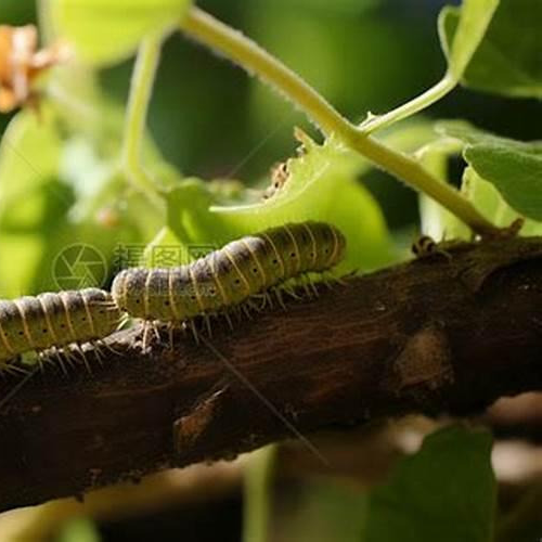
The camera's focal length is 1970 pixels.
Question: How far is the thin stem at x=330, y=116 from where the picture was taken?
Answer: 26.1cm

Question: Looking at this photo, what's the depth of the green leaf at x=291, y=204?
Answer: 28.3cm

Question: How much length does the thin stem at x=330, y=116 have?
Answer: 5.0cm

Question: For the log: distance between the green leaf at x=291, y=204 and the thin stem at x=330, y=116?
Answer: 2.4cm

